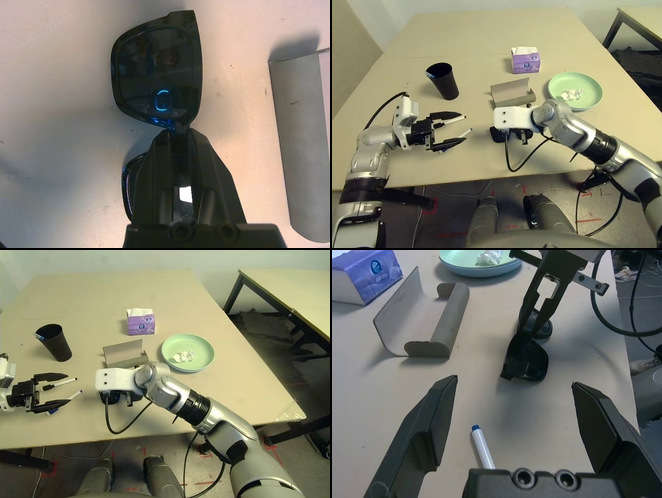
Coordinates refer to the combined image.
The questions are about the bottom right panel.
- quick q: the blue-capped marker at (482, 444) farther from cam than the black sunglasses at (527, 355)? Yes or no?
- no
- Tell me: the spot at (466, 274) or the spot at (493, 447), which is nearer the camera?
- The spot at (493, 447) is the nearer one.
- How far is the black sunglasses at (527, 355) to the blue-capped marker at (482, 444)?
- 12.2 centimeters
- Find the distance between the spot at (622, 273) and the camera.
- Looks like 181.6 centimeters.
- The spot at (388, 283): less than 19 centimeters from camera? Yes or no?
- no
